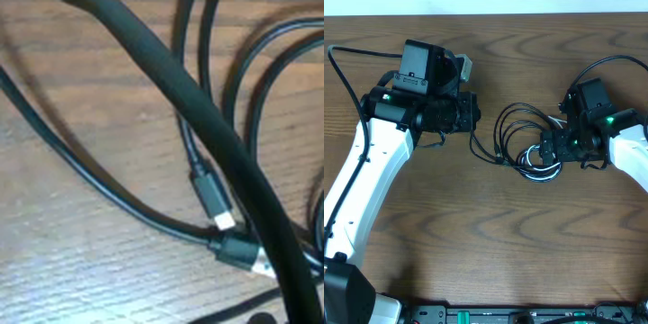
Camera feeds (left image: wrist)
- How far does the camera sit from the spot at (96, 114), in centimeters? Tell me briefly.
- From the lens, the spot at (96, 114) is about 27.6 centimeters away.
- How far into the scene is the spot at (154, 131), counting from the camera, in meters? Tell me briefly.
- Along the camera's viewing axis, the spot at (154, 131) is 0.281 meters out.
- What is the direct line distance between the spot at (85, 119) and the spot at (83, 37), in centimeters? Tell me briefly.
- As the crow flies, the spot at (85, 119) to the spot at (83, 37) is 3.5 centimeters.
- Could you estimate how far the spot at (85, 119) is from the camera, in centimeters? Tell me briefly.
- The distance between the lens and the spot at (85, 119) is 27.5 centimeters.
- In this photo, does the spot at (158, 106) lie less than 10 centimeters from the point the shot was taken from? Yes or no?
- No
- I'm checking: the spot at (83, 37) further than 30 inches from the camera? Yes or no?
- No
